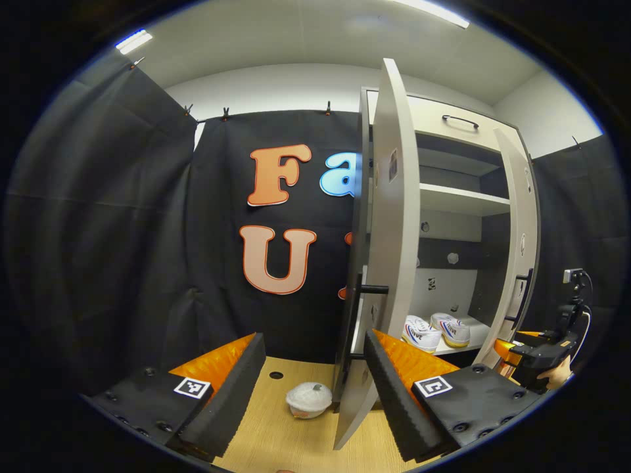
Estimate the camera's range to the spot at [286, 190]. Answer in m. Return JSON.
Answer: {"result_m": 0.853}
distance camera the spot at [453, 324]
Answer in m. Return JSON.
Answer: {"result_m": 0.479}
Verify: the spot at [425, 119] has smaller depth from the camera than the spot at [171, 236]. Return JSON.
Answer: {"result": true}
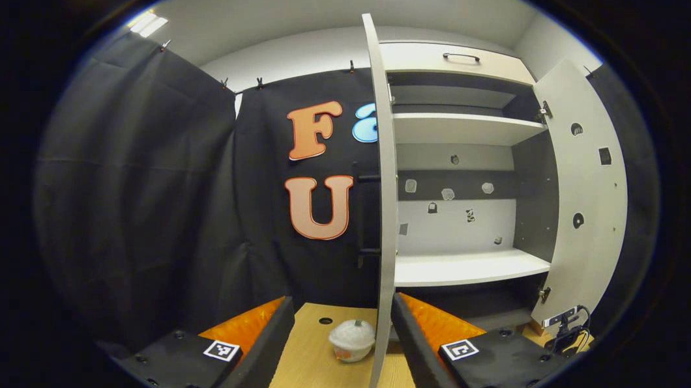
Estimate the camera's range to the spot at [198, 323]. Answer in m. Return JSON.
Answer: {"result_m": 0.581}
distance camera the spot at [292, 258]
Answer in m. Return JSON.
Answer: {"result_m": 0.983}
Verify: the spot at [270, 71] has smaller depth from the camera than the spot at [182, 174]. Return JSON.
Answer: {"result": false}
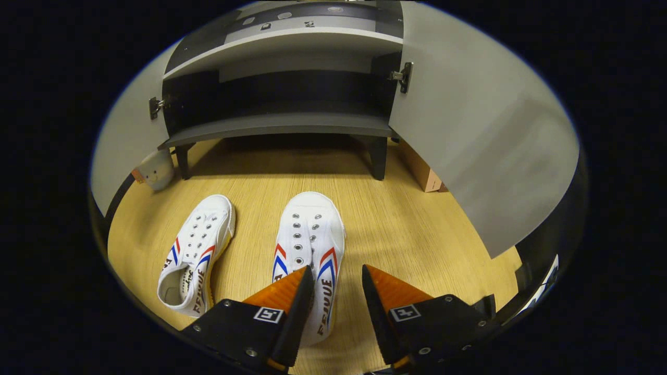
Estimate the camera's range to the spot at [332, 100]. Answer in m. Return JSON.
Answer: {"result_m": 0.474}
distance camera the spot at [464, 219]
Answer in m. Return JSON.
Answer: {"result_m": 0.304}
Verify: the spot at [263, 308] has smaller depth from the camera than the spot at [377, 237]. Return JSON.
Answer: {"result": true}
